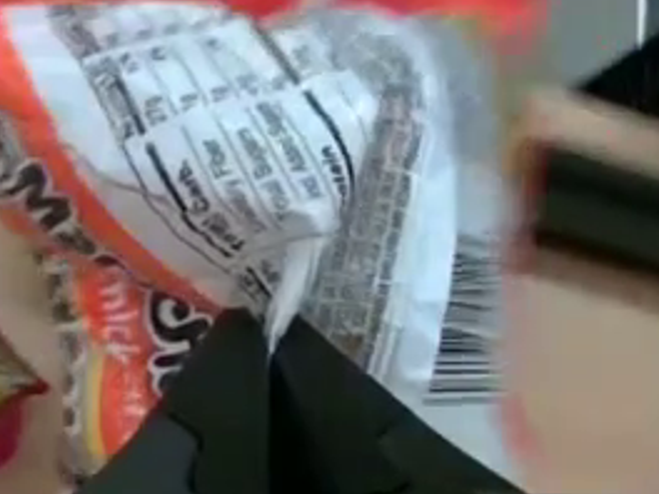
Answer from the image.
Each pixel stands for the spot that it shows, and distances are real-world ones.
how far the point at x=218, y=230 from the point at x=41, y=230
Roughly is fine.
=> 1 inch
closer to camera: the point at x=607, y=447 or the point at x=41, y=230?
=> The point at x=41, y=230
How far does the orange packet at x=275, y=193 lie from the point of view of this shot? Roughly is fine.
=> 4 inches
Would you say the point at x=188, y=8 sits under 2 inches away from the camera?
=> No
